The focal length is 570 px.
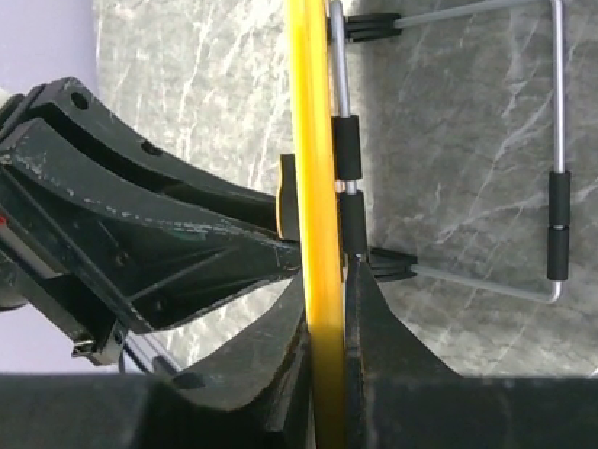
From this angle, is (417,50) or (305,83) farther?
(417,50)

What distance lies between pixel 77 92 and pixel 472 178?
202 millimetres

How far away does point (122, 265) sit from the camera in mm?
233

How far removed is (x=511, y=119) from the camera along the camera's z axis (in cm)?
28.3

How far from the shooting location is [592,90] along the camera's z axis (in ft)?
0.808

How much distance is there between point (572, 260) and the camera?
272 millimetres

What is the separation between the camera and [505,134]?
0.288 m

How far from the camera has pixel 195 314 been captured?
0.253 meters

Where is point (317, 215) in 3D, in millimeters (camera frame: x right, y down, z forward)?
(3, -1, 92)

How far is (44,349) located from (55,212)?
758mm

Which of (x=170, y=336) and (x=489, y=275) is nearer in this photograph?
(x=489, y=275)

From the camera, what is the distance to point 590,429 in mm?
30

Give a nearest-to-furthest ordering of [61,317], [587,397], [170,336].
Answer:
[587,397] → [61,317] → [170,336]

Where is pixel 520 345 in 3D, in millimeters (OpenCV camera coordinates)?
(123, 67, 308)

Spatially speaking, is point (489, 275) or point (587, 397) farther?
point (489, 275)

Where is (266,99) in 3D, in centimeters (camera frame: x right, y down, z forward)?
(-2.5, -10.0, 45.6)

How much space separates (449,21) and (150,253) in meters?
0.198

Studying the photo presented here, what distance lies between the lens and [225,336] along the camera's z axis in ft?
1.975

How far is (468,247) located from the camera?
0.323 metres

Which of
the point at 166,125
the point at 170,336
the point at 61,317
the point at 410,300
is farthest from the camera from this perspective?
the point at 170,336

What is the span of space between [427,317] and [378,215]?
0.074 m

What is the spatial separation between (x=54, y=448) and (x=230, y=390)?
3.9cm

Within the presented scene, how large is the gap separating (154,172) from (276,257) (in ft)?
0.196
